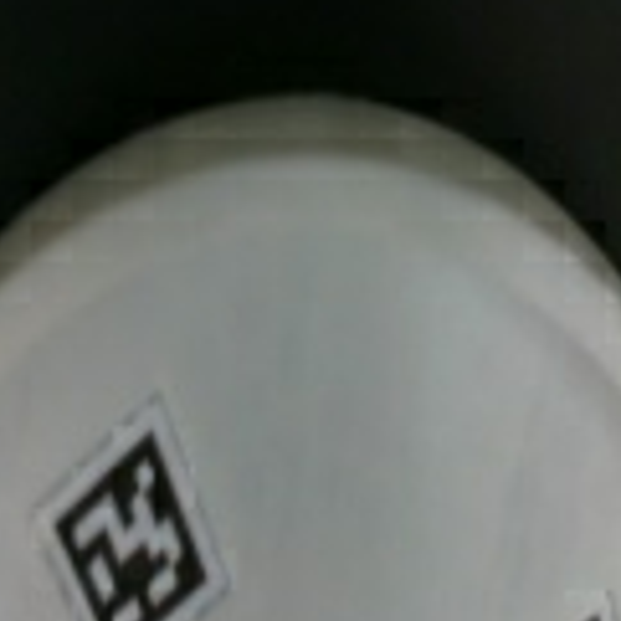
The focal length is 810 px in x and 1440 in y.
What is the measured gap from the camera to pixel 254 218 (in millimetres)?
134

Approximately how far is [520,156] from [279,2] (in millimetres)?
44

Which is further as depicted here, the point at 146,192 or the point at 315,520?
the point at 315,520

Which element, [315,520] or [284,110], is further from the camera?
[315,520]

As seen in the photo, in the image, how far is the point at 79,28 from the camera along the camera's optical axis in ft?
0.425

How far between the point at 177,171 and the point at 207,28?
16mm

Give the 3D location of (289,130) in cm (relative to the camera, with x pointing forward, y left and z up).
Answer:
(12.4, 0.3, 1.6)

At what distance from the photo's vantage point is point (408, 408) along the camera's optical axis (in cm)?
14.4

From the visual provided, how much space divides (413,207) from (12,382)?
0.069 metres

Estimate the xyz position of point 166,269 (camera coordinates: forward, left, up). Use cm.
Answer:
(13.5, 2.4, 0.4)

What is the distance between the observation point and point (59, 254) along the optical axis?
120 mm

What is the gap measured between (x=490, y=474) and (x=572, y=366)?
1.8 centimetres

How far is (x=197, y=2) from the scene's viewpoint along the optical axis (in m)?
0.130

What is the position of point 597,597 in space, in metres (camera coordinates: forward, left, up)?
(0.157, -0.056, -0.031)

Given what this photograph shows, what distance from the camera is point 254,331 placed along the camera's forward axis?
0.139 meters

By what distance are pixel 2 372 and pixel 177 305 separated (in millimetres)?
30

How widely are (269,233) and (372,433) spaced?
2.9 centimetres

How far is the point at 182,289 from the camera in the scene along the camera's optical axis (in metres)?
0.136

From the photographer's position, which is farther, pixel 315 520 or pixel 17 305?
pixel 315 520

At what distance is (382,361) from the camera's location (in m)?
0.142

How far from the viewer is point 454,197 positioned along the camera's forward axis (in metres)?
0.125
